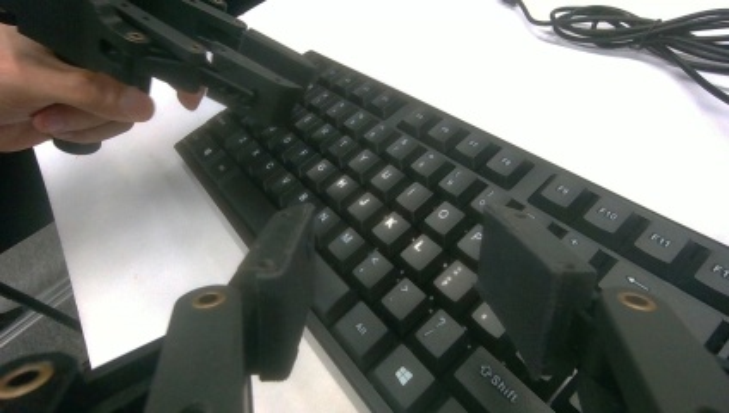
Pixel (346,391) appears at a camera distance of 0.150 metres.
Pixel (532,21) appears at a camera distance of 0.268 metres.
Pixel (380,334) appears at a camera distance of 0.140 metres.
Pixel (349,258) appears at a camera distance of 0.165 metres.
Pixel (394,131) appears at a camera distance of 0.206 metres.
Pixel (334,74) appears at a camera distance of 0.258 metres.
